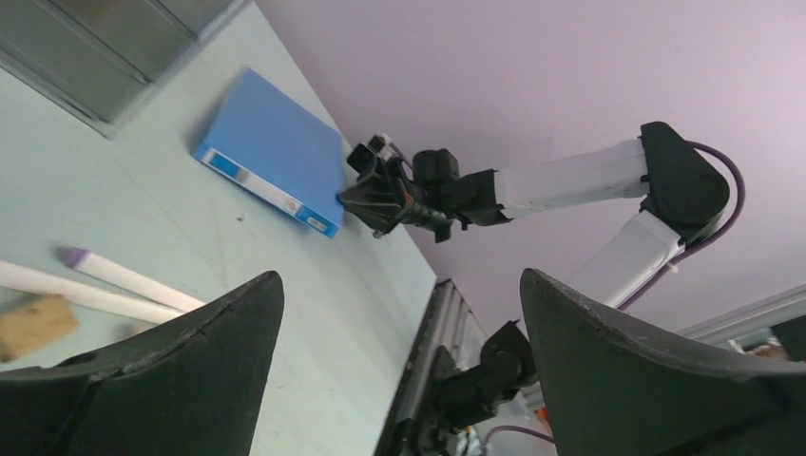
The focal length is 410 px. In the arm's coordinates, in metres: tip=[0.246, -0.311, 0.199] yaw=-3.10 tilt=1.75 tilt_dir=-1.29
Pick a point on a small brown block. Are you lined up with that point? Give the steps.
Small brown block: at (37, 323)
Going straight down, the gripper lands at: (110, 449)
Offset right in the image ≈ -0.068 m
Offset up in the image ≈ 0.030 m
Image right, in the arm's axes = (cos(yaw), sin(yaw)) = (cos(-3.10), sin(-3.10)) = (-0.999, -0.042)
Image up, in the arm's axes = (-sin(yaw), cos(yaw)) = (0.042, -0.999)
Move = offset right × image right + offset up × image up = -0.068 × (-0.999, -0.042) + 0.030 × (0.042, -0.999) = (0.069, -0.027) m
Target = tip + move = (0.246, -0.311) + (0.069, -0.027) = (0.315, -0.338) m
Distance to move = √(0.069² + (-0.027)²) = 0.074 m
Lined up (within 0.02 m)? 0.074 ≥ 0.02, so no
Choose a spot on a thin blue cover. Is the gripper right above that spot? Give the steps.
Thin blue cover: at (267, 133)
Going straight down, the gripper lands at: (110, 449)
Offset right in the image ≈ -0.041 m (as if seen from straight overhead; perspective puts the point's pixel right of the landing spot)
Offset up in the image ≈ 0.338 m
Image right, in the arm's axes = (cos(yaw), sin(yaw)) = (cos(-3.10), sin(-3.10)) = (-0.999, -0.042)
Image up, in the arm's axes = (-sin(yaw), cos(yaw)) = (0.042, -0.999)
Move = offset right × image right + offset up × image up = -0.041 × (-0.999, -0.042) + 0.338 × (0.042, -0.999) = (0.055, -0.336) m
Target = tip + move = (0.246, -0.311) + (0.055, -0.336) = (0.301, -0.647) m
Distance to move = √(0.055² + (-0.336)²) = 0.340 m
Lined up (within 0.02 m)? 0.340 ≥ 0.02, so no
